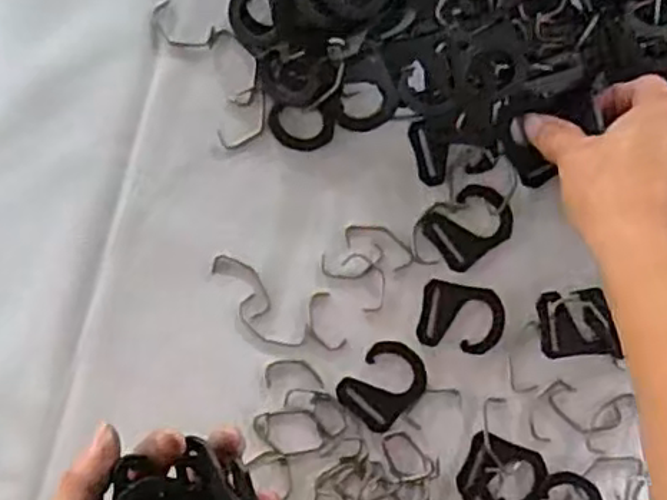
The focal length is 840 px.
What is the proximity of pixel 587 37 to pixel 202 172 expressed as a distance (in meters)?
0.210

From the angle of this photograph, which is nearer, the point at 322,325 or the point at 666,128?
the point at 666,128

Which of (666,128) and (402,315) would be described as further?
(402,315)

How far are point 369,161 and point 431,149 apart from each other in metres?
0.033

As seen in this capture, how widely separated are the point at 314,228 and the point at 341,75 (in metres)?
0.079

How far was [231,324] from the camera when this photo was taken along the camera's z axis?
0.431 meters

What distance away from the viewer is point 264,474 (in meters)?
0.423

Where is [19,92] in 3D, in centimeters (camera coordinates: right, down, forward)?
(-16.3, -8.1, 42.9)

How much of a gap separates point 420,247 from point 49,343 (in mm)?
197

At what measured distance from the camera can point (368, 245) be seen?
438 mm

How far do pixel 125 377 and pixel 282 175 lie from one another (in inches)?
5.19

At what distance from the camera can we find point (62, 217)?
1.400 ft

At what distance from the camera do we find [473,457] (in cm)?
43.3

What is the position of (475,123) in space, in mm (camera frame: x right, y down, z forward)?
(74, -65, 441)

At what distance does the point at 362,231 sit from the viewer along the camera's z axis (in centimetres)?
43.8

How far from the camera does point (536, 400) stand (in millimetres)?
440

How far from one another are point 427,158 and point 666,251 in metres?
0.146

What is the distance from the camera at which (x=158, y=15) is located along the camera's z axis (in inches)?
17.20

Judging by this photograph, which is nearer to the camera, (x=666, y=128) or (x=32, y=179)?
(x=666, y=128)

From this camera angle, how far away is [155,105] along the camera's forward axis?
1.427 feet

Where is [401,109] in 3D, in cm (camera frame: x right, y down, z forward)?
(3.5, -7.3, 43.8)
